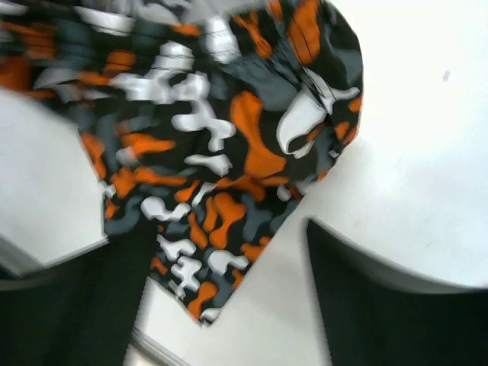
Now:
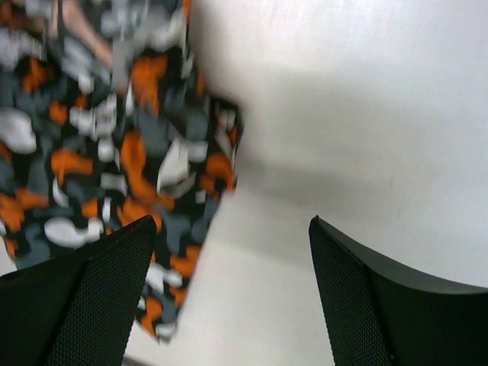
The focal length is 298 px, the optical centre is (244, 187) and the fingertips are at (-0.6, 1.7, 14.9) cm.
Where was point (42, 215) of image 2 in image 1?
[145, 190]
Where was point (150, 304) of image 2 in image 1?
[205, 288]
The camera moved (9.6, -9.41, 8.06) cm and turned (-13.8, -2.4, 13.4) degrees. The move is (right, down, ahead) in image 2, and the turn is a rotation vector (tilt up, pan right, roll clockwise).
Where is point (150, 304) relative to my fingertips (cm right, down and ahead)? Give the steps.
Match in image 1: (205, 288)
Lens distortion: small
Without the rotation = (205, 288) rotated by (13.8, 2.4, -13.4) degrees = (234, 217)
Parallax in y = 217 - 304 = -87 px
Pixels from centre = 217 - 187 = 30 px
Depth = (focal length × move down - pixels from centre × move ahead) / parallax = (298 × (-9.41) - 30 × 8.06) / (-87) = (-2804.18 - 241.8) / (-87) = -3045.98 / (-87) = 35.0 cm
Right of the camera = (x - centre x) × depth / focal length = (150 - 244) × 35.0 / 298 = -11.0 cm
Down from the camera = (y - centre y) × depth / focal length = (304 - 187) × 35.0 / 298 = 13.7 cm
Offset = (right, down, depth) - fingertips = (-11.0, 13.7, 35.0) - (-0.6, 1.7, 14.9) = (-10.4, 12.0, 20.1) cm
Would closing now pinch that exact spot? no
